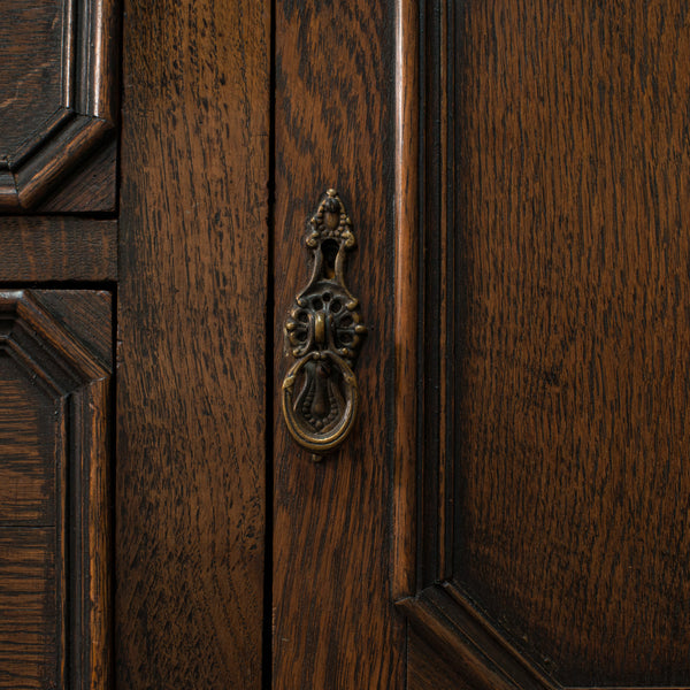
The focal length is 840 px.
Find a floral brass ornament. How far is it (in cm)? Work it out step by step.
Location: (323, 337)
Endpoints: (316, 459), (332, 190)
Size in pixels = sqrt((332 - 316)^2 + (459 - 190)^2) = 269 px
Actual size ≈ 12.0 cm
Distance from the camera = focal length * actual size / size in pixels = 840 * 12.0 / 269 = 37.5 cm
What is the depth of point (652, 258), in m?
0.381
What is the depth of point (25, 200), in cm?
38.1
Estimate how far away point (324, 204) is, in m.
0.380
